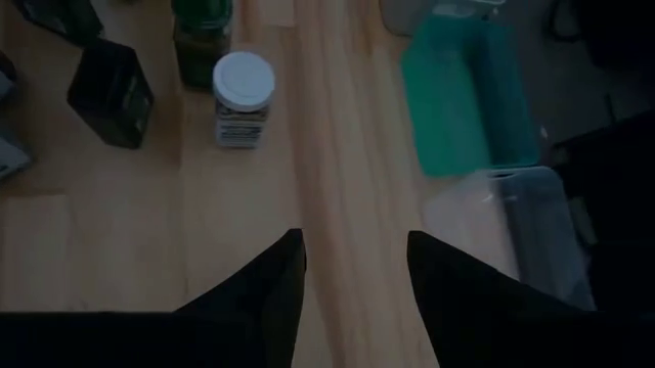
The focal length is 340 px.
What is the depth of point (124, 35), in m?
0.329
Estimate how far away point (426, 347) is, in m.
0.361
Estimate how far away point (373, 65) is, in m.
0.420
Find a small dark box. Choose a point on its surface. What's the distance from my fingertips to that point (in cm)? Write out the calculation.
Where the fingertips would meet: at (361, 242), depth ≈ 10.9 cm
Small dark box: at (110, 93), depth ≈ 23.7 cm
Ahead = object depth - fingertip depth = 23.7 - 10.9 = 12.8 cm
Right of the fingertips ≈ -16.8 cm
Down from the fingertips ≈ -8.5 cm
Total distance = √(ahead² + right² + down²) = √(12.8² + (-16.8)² + (-8.5)²) = 22.8 cm
